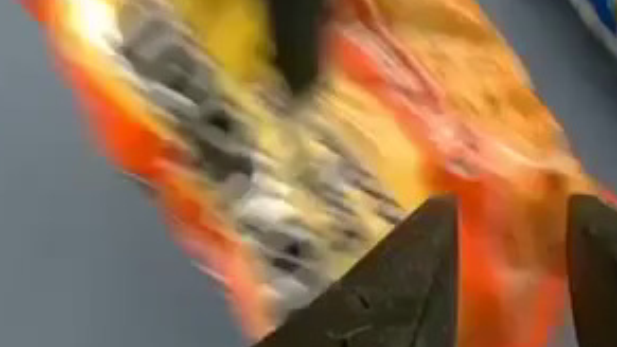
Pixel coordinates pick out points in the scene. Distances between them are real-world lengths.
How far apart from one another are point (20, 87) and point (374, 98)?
0.470 ft

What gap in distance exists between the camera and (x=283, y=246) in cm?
11.9

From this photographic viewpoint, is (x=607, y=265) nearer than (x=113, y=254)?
Yes

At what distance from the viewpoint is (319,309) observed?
0.233ft

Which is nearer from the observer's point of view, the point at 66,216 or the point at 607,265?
the point at 607,265

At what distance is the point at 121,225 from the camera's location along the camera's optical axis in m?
0.202

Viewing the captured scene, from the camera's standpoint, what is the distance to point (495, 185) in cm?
11.8

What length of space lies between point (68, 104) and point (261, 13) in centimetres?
11.6

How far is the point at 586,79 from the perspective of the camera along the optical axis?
0.738 feet

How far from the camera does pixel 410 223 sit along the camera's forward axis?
93 mm

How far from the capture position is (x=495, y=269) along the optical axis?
117 millimetres

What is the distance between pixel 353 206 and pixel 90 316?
0.319ft

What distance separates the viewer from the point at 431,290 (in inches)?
2.89

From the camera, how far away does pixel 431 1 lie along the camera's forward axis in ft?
0.437

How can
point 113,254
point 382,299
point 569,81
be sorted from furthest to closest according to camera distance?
point 569,81 > point 113,254 > point 382,299

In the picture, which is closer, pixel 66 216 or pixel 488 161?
pixel 488 161

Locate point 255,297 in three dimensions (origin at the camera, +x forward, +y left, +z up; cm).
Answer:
(11.9, 0.8, -2.0)

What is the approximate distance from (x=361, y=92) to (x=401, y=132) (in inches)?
0.43

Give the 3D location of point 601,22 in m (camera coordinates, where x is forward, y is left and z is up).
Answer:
(0.220, -0.100, 0.052)

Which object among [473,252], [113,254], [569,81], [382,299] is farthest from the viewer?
[569,81]

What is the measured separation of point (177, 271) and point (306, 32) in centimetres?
9.2

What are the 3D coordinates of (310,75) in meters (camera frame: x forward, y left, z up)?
(0.127, -0.001, 0.018)
